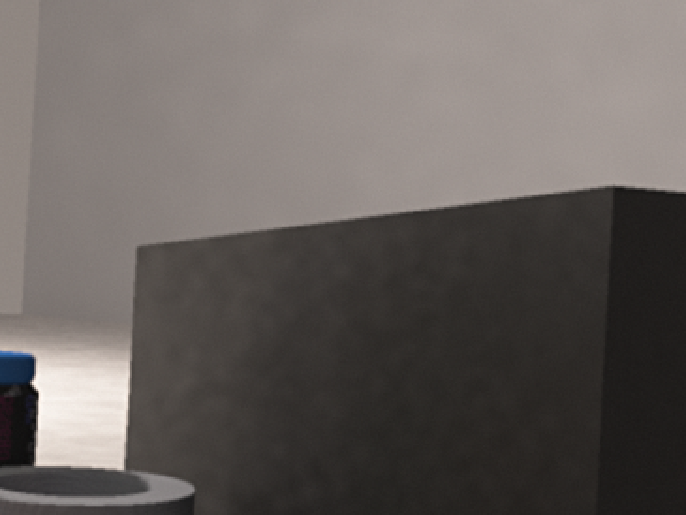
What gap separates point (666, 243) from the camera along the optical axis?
0.293 m

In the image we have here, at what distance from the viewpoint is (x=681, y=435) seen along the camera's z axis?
294 mm

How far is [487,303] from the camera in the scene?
0.344 meters

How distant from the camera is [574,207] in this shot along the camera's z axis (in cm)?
30.4

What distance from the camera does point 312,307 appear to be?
486mm

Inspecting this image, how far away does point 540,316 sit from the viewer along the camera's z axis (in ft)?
1.037
